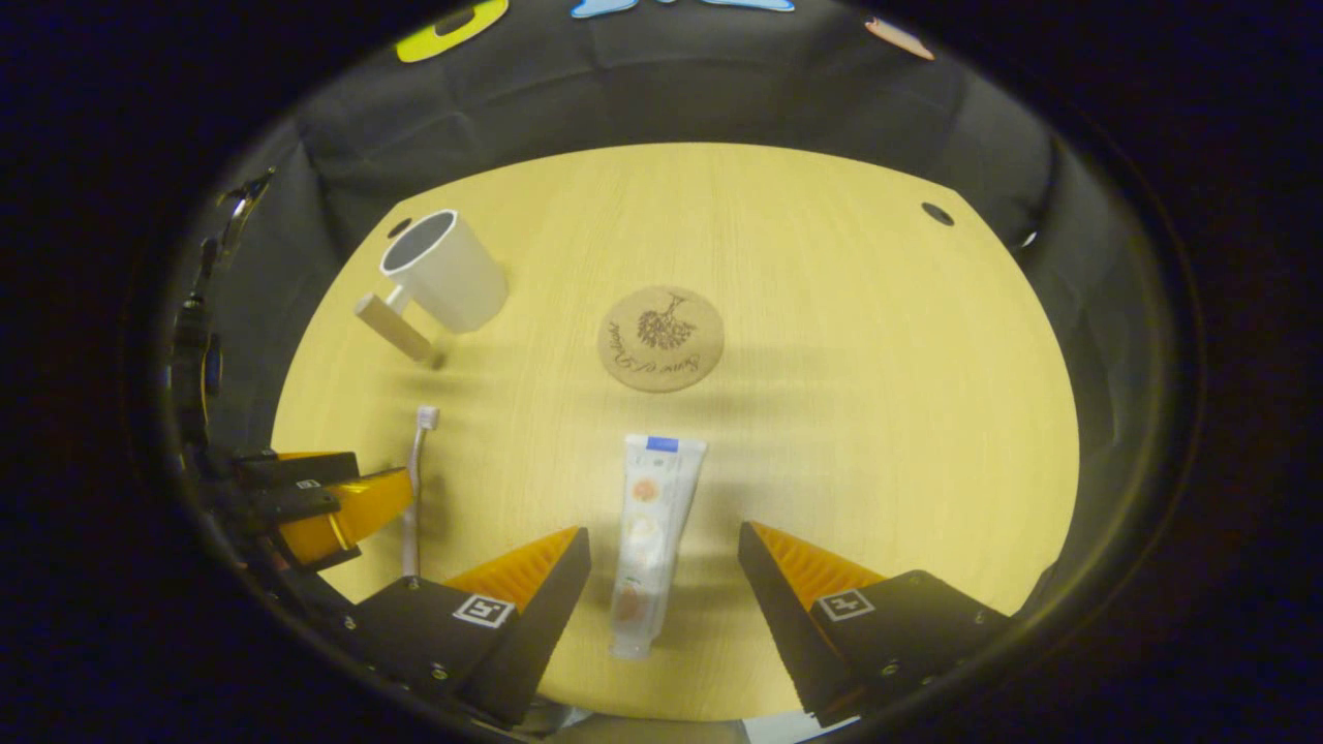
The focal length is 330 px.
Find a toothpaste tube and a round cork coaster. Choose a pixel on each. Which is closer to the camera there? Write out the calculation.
Toothpaste tube: at (664, 461), depth ≈ 20.0 cm
Round cork coaster: at (664, 334), depth ≈ 24.1 cm
Compare the depths: 20.0 < 24.1
Closer: toothpaste tube
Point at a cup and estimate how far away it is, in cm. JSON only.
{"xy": [442, 270], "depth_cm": 18.9}
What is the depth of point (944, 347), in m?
0.21
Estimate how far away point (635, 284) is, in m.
0.27
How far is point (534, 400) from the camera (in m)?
0.23
